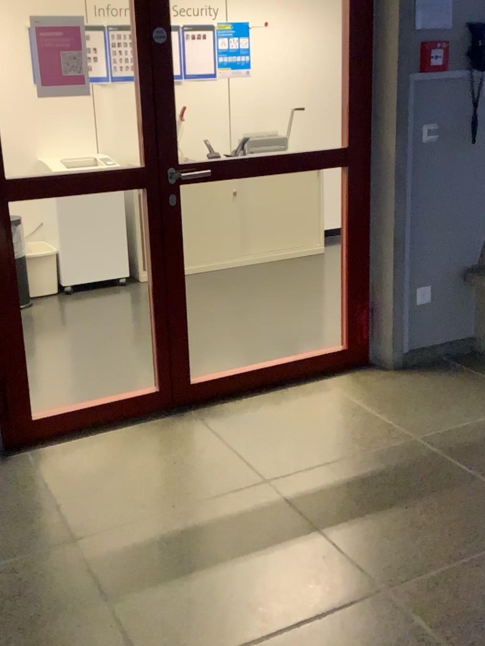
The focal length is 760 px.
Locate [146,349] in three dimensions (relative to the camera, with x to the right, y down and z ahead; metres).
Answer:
(-0.54, 0.14, 4.22)

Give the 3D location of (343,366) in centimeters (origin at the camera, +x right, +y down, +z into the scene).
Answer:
(50, 22, 382)

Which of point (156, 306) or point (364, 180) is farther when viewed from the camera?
point (364, 180)

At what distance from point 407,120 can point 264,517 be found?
1954 mm

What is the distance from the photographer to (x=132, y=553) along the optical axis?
2.43 meters

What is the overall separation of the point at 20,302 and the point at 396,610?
6.00ft

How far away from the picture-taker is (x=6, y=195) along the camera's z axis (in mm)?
2825

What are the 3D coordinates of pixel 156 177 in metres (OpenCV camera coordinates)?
(-0.36, -0.61, 3.11)

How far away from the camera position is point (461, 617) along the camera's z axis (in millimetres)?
2148

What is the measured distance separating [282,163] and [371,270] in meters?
0.69

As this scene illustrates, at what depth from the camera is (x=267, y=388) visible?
12.0 ft

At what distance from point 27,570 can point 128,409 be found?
1.08m

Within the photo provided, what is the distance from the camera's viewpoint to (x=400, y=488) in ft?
9.10

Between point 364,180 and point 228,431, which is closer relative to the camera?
point 228,431

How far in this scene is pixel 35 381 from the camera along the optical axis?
3753mm

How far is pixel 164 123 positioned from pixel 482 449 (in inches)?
71.3

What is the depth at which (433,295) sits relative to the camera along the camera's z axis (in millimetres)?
3869

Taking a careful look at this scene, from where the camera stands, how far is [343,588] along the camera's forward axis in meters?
2.26

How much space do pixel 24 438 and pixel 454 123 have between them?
8.01 ft

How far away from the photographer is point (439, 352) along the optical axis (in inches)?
156
